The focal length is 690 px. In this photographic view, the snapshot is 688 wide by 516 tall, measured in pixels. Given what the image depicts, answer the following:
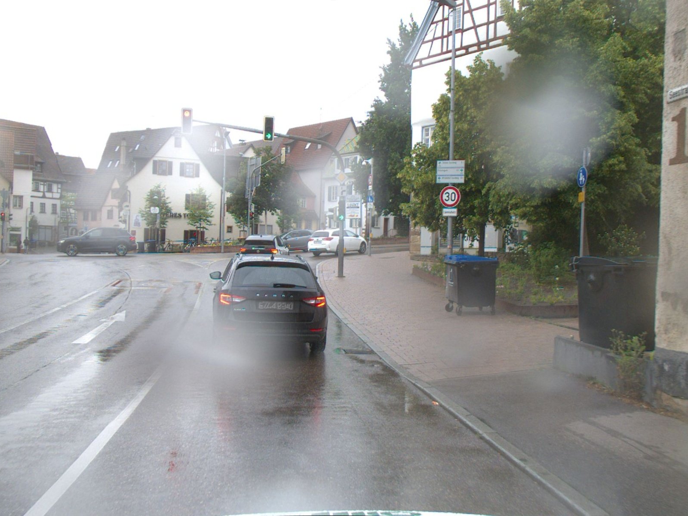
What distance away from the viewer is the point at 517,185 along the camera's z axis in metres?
16.6

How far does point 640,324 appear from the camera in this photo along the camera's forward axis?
8.37 meters

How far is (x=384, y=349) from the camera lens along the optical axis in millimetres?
11496

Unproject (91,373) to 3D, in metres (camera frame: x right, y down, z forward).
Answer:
(-3.20, 1.39, 8.74)

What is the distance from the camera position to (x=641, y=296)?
8326 mm

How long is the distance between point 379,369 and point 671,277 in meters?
4.16

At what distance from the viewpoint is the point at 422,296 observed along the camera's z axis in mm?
20415

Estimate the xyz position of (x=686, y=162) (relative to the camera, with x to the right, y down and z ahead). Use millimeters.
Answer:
(3240, -861, 6623)

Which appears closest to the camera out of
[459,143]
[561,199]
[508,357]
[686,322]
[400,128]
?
[686,322]

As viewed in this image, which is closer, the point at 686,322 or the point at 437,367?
the point at 686,322

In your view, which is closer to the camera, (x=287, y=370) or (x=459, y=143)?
(x=287, y=370)

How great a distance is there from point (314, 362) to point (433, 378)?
1.84 metres

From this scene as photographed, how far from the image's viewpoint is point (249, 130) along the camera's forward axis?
27970 millimetres

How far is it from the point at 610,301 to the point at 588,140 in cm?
851

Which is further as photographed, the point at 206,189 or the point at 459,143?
the point at 206,189

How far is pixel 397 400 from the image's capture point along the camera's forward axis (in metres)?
7.62

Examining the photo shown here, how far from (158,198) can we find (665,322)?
50.2m

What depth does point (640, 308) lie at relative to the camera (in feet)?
27.5

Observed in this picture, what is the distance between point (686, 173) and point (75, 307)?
13848 millimetres

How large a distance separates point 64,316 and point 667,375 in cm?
1184

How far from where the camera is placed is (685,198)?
6636 mm

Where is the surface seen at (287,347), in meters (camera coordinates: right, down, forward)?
(-0.79, 1.19, 9.67)

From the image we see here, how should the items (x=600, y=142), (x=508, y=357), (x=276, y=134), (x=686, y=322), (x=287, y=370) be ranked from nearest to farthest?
(x=686, y=322), (x=287, y=370), (x=508, y=357), (x=600, y=142), (x=276, y=134)
